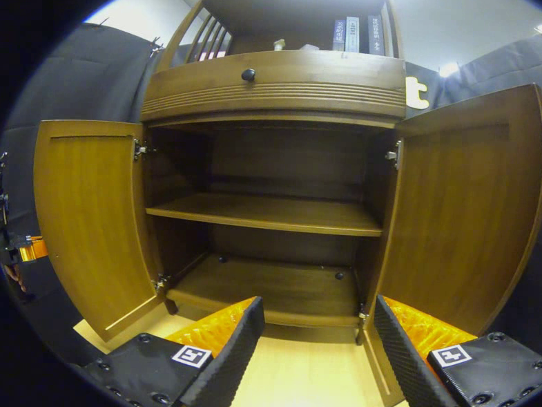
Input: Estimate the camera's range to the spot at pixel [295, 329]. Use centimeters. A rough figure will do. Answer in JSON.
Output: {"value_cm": 55}
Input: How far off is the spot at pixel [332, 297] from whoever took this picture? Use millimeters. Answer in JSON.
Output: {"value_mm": 567}
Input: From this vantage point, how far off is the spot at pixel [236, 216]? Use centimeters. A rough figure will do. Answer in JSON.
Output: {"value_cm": 45}
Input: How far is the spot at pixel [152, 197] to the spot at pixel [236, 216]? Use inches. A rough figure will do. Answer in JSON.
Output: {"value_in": 10}
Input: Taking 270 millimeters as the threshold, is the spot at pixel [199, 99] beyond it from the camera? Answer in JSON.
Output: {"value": true}
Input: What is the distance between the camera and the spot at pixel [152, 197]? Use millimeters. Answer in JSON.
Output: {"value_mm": 526}
